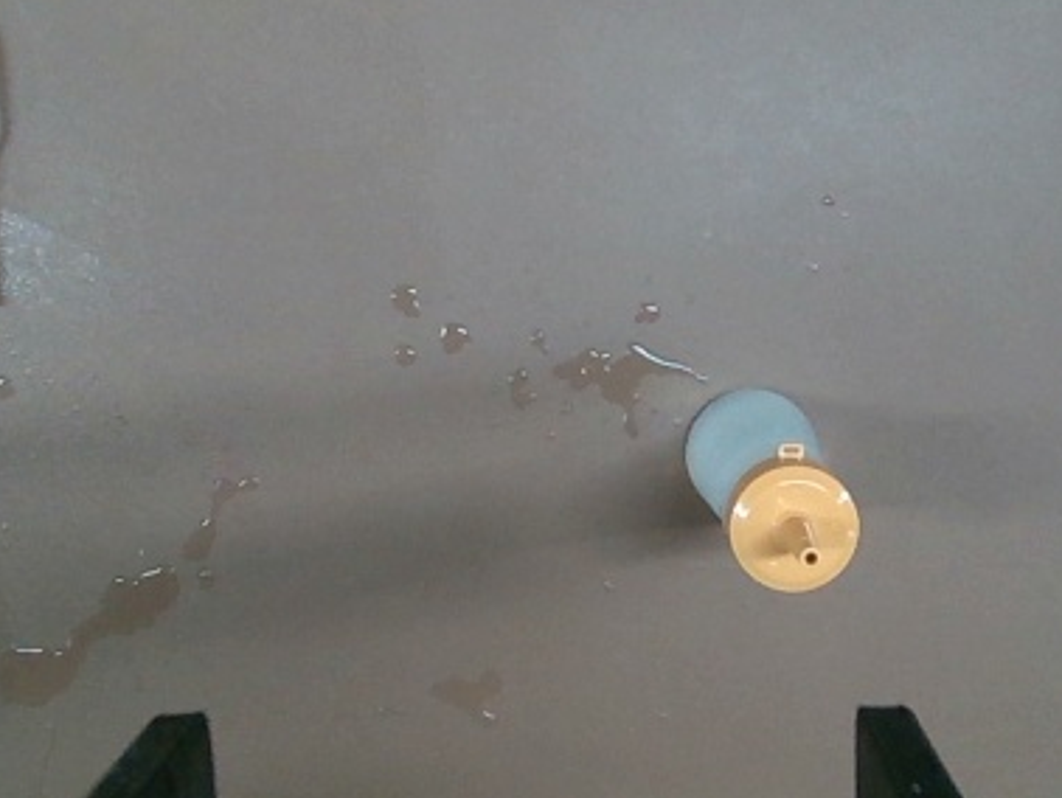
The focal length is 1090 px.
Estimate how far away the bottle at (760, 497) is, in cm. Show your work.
Real span ≈ 4.8 cm
Edge pixels: (724, 519), (823, 460)
Apparent span = √((823 − 724)² + (519 − 460)²) = 115 px
Distance from the camera = focal length × real span / apparent span = 1090 × 4.8 / 115 = 45.5 cm
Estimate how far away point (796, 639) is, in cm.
60.9
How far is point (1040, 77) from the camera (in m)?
0.580
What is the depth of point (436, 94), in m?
0.585
